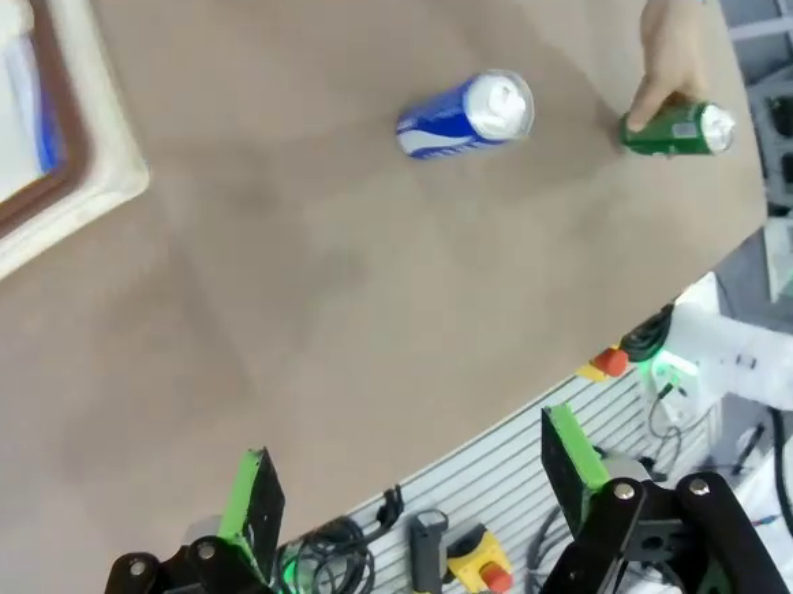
**Question:** A hand sweeping in sideways from the right side of the frame would come level with which one first, the green can at 677,129 or the blue can at 467,116? Return JSON.
**Answer:** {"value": "the green can"}

**Question:** Which direction, right or left, would the green can at 677,129 need to go to end up on the other side of the blue can at 467,116 as seen by the camera? Return JSON.
**Answer:** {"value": "left"}

